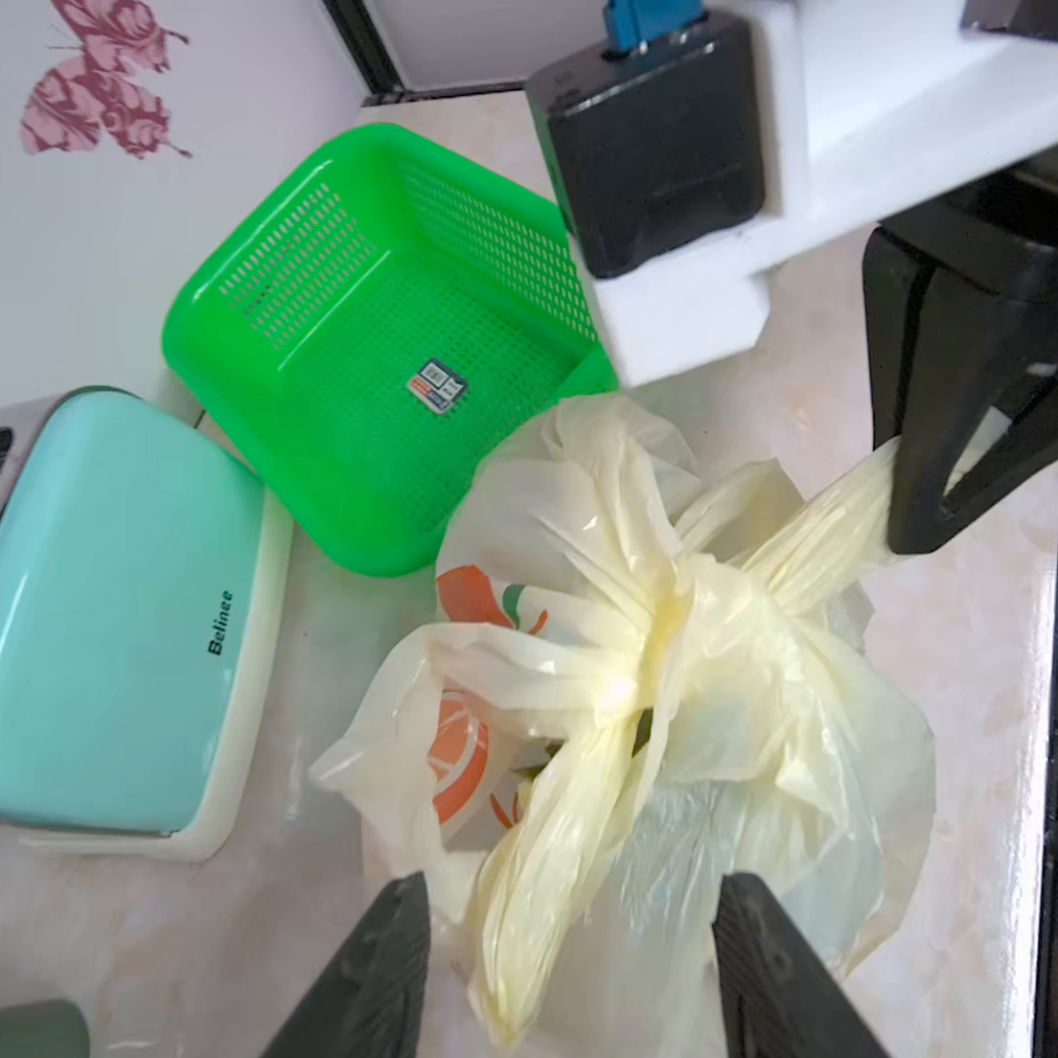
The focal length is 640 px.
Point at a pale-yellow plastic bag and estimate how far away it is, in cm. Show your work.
Position in the image: (666, 592)
Endpoints: (495, 1041), (800, 498)
Size in the image = √((800 − 495)² + (1041 − 498)²) = 623 px
Real size ≈ 15.4 cm
Distance from the camera = focal length × real size / size in the image = 640 × 15.4 / 623 = 15.8 cm
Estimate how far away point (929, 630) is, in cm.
37.0
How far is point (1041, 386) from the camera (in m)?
0.160
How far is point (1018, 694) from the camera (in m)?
0.345
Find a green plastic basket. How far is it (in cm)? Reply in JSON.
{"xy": [398, 261], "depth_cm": 62.0}
